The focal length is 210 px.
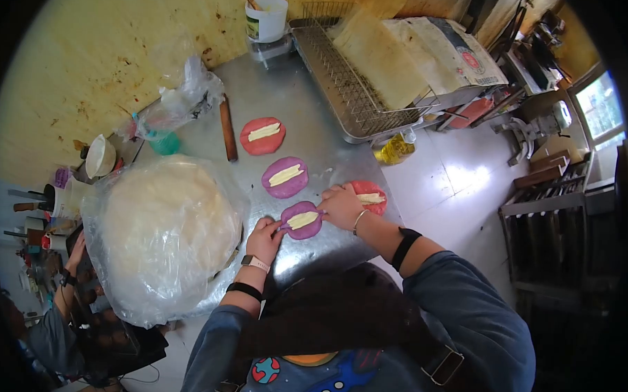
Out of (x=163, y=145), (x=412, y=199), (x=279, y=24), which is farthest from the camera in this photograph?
(x=412, y=199)

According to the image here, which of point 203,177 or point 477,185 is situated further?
point 477,185

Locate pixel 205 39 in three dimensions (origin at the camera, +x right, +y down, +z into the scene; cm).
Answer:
(-35.3, -51.8, 49.1)

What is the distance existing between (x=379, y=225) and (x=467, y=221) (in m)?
1.455

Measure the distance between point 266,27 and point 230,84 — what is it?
0.831 ft

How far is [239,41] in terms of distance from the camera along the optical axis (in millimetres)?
584

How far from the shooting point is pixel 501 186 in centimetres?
147.9

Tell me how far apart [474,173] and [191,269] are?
206.5cm

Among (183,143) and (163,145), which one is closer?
(163,145)

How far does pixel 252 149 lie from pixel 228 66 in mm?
391

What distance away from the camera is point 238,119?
1.991 ft

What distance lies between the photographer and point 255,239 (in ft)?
1.540

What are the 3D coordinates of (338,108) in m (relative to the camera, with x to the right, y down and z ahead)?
(0.072, -0.254, 0.583)

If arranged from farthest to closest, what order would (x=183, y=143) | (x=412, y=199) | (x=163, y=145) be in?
(x=412, y=199)
(x=183, y=143)
(x=163, y=145)

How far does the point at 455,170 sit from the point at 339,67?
1412mm

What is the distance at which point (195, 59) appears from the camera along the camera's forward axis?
51.9 centimetres

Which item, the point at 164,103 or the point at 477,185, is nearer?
the point at 164,103

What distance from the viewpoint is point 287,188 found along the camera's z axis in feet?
1.763

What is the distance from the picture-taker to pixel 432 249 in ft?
1.075

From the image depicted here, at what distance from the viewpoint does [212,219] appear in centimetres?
47.7

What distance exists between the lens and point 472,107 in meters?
1.033

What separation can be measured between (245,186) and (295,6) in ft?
2.206

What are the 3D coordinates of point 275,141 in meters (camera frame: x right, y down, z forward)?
(-0.107, -0.152, 0.570)
